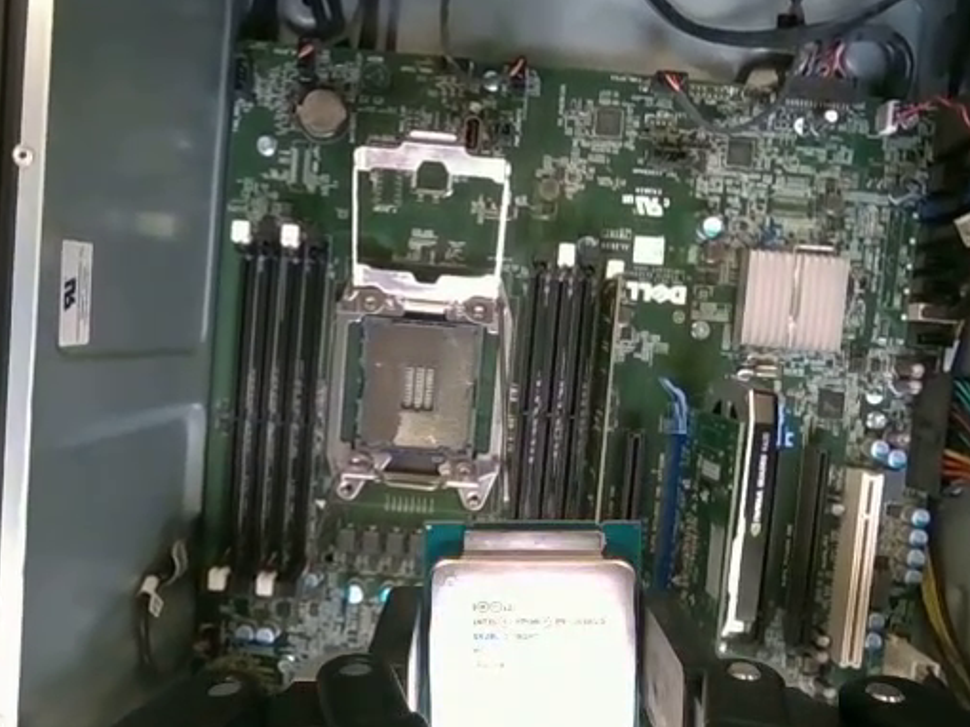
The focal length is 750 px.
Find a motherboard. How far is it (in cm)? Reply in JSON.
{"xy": [518, 295], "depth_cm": 32.6}
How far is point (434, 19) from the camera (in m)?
0.335
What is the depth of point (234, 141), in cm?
32.2
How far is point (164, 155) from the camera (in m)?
0.267
